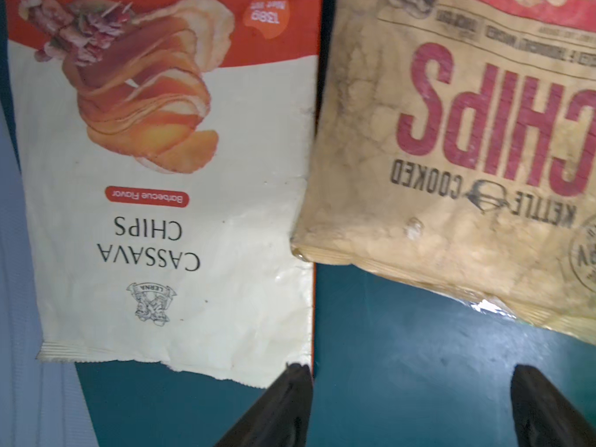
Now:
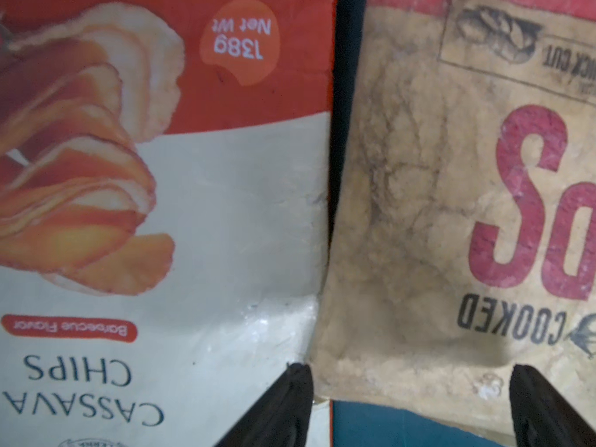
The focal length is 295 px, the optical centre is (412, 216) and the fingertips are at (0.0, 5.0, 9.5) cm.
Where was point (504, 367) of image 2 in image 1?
[423, 214]
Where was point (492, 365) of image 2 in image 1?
[415, 211]
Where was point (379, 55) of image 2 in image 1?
[343, 17]
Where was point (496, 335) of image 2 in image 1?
[416, 189]
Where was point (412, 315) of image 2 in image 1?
[362, 174]
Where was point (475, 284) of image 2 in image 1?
[401, 153]
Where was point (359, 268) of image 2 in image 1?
[331, 146]
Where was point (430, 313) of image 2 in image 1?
[373, 173]
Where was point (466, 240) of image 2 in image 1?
[394, 124]
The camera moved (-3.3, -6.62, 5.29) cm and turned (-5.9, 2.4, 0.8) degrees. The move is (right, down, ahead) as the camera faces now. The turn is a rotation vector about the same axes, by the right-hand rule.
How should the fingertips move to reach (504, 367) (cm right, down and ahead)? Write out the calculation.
Same point in image 1: (423, 214)
Lens distortion: small
Without the rotation = (423, 214) rotated by (5.9, -2.4, -0.8) degrees = (410, 183)
Disparity in y = 183 - 367 = -184 px
Pixels from centre = 183 - 216 = -33 px
Depth = (focal length * move down - pixels from centre * move ahead) / disparity = (295 * (-6.62) - (-33) * 5.29) / (-184) = (-1952.9 - (-174.57)) / (-184) = -1778.33 / (-184) = 9.7 cm
Right of the camera: about 3.0 cm
Down from the camera: about 4.6 cm
Offset = (right, down, depth) - fingertips = (3.0, 4.6, 9.7) - (0.0, 5.0, 9.5) = (3.0, -0.4, 0.2) cm
If I closed now, would that point be between the fingertips? maybe
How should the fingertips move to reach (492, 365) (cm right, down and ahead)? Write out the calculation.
Same point in image 1: (415, 211)
Lens distortion: small
Without the rotation = (415, 211) rotated by (5.9, -2.4, -0.8) degrees = (402, 180)
Disparity in y = 180 - 365 = -185 px
Pixels from centre = 180 - 216 = -36 px
Depth = (focal length * move down - pixels from centre * move ahead) / disparity = (295 * (-6.62) - (-36) * 5.29) / (-185) = (-1952.9 - (-190.44)) / (-185) = -1762.46 / (-185) = 9.5 cm
Right of the camera: about 2.6 cm
Down from the camera: about 4.5 cm
Offset = (right, down, depth) - fingertips = (2.6, 4.5, 9.5) - (0.0, 5.0, 9.5) = (2.6, -0.5, 0.0) cm
If I closed now, would that point be between the fingertips? maybe
